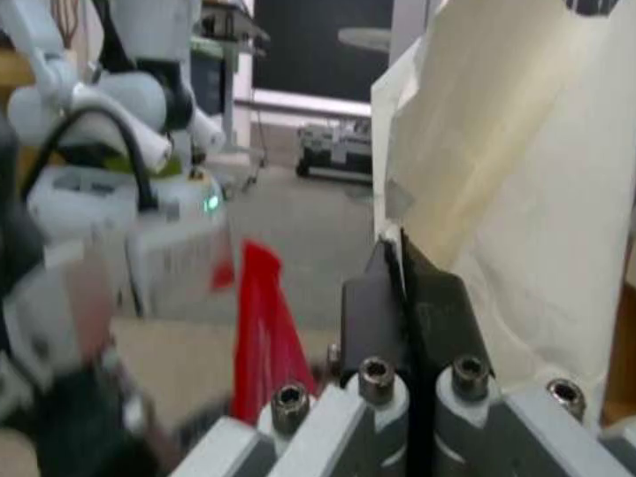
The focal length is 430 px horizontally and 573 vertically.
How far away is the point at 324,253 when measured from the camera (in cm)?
182.7

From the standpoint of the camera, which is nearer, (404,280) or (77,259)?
(404,280)

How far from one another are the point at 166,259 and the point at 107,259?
2.1 centimetres

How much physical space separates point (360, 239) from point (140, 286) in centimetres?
187.8

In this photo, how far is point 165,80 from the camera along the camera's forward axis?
4.746ft

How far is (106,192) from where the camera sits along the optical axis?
1421 mm

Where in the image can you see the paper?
[514,178]

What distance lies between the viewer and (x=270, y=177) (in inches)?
126.65

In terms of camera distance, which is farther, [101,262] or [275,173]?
[275,173]

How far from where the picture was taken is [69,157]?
4.858ft

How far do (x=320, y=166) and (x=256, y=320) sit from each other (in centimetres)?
308.8

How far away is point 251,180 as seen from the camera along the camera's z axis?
289.4 centimetres

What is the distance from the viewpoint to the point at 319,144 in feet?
10.56

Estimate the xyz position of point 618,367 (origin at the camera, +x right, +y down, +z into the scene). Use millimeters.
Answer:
(619, 199, 824)

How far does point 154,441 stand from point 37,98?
1.45m

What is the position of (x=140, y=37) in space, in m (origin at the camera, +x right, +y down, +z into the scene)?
(-0.534, -0.454, 1.377)

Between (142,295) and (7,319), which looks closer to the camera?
(7,319)

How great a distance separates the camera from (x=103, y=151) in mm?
1463
